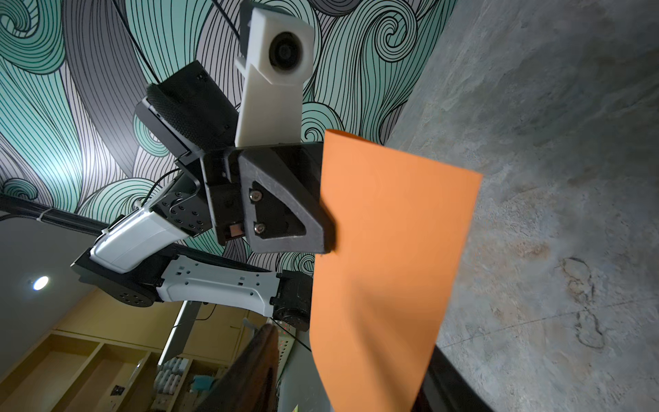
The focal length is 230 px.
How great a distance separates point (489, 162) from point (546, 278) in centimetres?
13.2

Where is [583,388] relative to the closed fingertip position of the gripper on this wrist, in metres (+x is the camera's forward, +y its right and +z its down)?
(0.048, 0.153, 0.057)

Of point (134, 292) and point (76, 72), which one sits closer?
point (134, 292)

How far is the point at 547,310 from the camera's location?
0.562ft

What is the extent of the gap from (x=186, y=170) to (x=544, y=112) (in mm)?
347

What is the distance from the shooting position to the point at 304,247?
0.390 feet

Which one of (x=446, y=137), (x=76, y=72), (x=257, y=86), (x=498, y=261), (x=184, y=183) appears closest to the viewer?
(x=257, y=86)

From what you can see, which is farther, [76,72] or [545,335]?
[76,72]

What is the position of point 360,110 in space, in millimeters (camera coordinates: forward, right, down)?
(618, 67, -230)

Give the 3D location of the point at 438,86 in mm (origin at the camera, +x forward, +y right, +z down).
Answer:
(430, 191, -202)

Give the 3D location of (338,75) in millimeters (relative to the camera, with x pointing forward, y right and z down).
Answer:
(577, 7, -297)

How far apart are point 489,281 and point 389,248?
0.205 metres

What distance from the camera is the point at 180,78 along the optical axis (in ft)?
0.674

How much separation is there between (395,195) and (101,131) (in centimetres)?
82.8

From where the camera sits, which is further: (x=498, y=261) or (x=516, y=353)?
(x=498, y=261)

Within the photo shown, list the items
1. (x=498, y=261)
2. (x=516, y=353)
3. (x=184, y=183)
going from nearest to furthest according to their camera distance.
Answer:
(x=516, y=353) → (x=498, y=261) → (x=184, y=183)

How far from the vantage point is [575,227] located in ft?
0.558

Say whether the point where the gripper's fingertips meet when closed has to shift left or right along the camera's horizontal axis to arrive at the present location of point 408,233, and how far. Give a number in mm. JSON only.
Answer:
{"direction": "right", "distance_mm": 20}

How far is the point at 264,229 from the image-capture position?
152 millimetres

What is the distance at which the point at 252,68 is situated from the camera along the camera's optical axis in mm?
146

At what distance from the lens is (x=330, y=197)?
103 millimetres

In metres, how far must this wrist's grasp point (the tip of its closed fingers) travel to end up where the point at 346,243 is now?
0.035

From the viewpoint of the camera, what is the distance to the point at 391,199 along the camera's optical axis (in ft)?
0.230

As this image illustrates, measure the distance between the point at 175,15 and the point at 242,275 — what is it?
538 mm

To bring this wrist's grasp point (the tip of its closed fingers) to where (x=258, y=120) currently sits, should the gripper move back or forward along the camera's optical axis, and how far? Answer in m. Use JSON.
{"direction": "forward", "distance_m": 0.065}

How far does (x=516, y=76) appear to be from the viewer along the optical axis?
266mm

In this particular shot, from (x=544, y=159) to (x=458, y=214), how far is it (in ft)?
0.727
